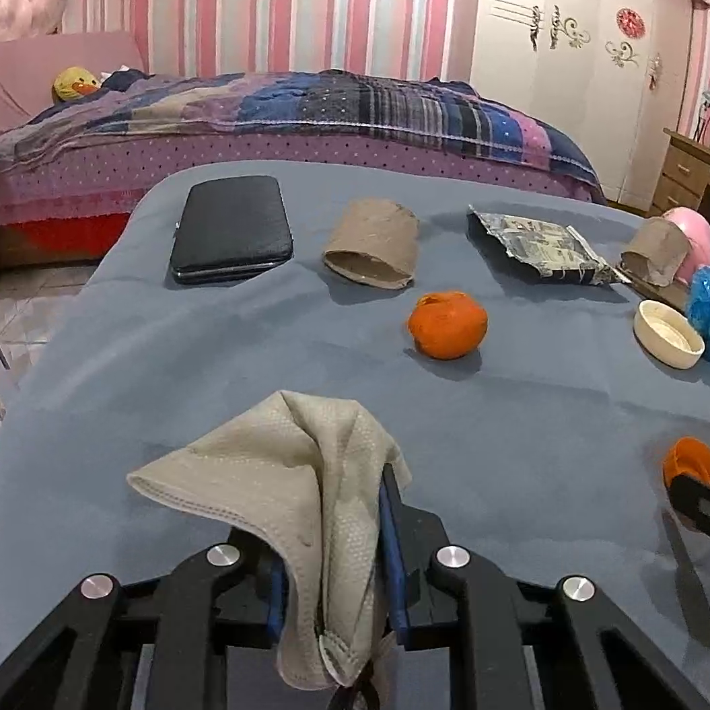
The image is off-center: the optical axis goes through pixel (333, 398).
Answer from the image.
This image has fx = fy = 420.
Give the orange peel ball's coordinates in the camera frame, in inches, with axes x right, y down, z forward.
(2.1, -1.0, 7.8)
